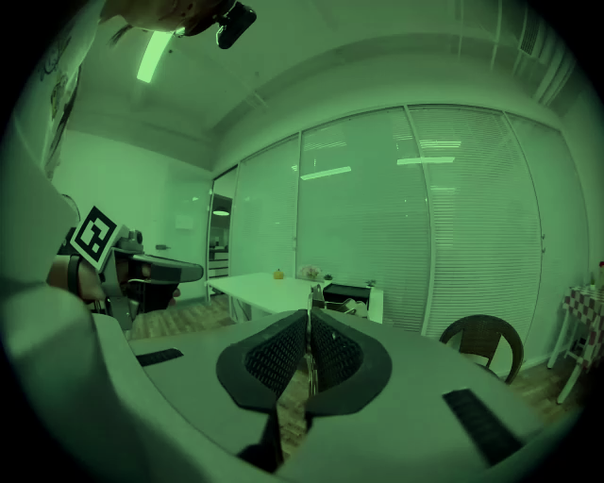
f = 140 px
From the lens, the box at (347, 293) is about 67.2 cm away.
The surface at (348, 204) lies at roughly 107.8 cm from the camera.
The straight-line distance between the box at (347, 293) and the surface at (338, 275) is 40.7 cm.
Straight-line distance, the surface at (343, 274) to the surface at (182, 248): 264.7 cm.
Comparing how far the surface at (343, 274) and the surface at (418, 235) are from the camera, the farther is the surface at (343, 274).
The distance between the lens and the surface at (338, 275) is 107.6 cm.
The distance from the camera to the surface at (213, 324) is 158.1 cm.
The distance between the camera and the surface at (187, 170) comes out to 211.1 cm.
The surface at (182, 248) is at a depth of 204.5 cm.
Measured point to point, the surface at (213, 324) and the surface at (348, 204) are 221.7 cm apart.
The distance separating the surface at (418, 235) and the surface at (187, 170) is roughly 354.9 cm.
